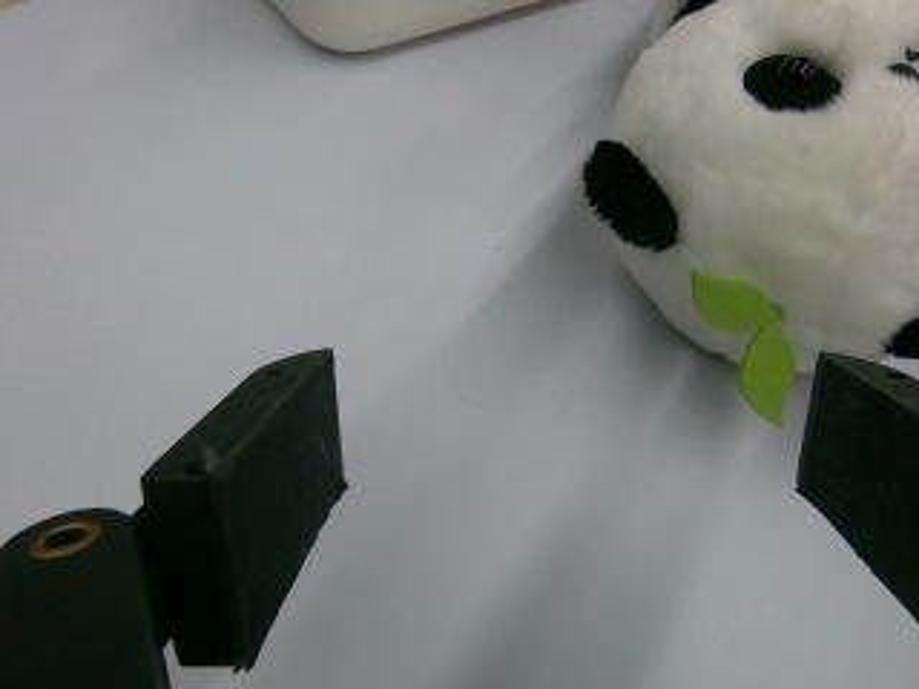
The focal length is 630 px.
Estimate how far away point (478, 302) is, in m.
0.245
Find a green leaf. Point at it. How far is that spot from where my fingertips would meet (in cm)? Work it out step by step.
Where the fingertips would meet: pixel (570, 386), depth ≈ 11.4 cm
Green leaf: pixel (768, 366), depth ≈ 18.7 cm
Ahead = object depth - fingertip depth = 18.7 - 11.4 = 7.3 cm
Right of the fingertips ≈ 6.6 cm
Down from the fingertips ≈ -0.1 cm
Total distance = √(ahead² + right² + down²) = √(7.3² + 6.6² + (-0.1)²) = 9.8 cm
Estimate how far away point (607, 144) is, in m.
0.196
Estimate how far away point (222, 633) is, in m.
0.069
